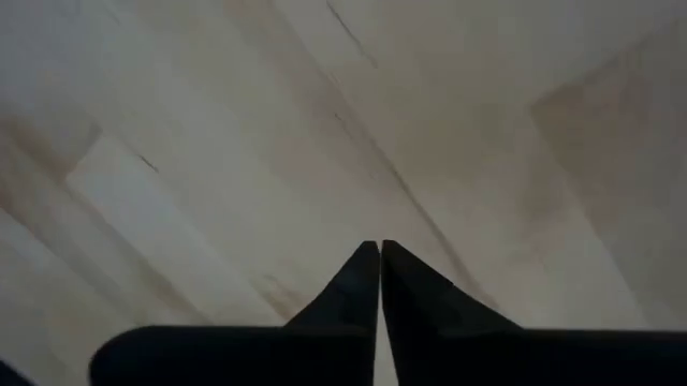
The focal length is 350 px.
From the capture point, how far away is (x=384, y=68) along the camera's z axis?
0.112m

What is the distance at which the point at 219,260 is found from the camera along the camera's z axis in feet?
0.541

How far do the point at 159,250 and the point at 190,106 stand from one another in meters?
0.080

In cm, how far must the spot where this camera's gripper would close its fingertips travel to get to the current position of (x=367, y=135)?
4.2

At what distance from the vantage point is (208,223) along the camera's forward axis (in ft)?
0.513

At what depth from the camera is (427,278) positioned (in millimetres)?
77

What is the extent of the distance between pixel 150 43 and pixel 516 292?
16.8 cm

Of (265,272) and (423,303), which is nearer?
(423,303)

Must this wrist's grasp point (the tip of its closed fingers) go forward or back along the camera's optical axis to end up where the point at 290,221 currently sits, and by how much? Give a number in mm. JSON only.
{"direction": "forward", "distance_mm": 37}

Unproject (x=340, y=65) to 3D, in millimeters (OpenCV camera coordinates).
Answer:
(-2, -42, 114)

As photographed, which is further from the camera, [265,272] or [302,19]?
[265,272]

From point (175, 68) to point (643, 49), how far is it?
14.9cm

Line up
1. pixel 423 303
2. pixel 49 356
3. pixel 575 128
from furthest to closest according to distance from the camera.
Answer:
pixel 49 356 > pixel 575 128 > pixel 423 303

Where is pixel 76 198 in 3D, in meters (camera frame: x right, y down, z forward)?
(-0.132, 0.003, 0.168)

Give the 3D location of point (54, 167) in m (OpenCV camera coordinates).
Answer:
(-0.138, -0.012, 0.162)

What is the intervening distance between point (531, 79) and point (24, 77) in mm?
194

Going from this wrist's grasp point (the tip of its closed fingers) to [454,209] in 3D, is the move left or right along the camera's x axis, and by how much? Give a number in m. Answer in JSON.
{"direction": "right", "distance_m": 0.029}

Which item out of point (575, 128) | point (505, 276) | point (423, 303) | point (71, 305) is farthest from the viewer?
point (71, 305)

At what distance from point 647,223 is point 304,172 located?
0.396 feet

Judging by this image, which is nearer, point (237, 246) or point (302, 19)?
point (302, 19)

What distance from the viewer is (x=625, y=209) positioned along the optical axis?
11.5cm

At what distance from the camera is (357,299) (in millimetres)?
67

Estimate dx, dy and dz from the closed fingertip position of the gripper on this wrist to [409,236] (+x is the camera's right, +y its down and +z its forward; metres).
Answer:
(0.014, -0.002, 0.028)

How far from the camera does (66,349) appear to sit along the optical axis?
0.768 feet

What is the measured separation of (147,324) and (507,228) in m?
0.199

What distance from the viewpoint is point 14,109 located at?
152 millimetres

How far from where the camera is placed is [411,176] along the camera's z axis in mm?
126
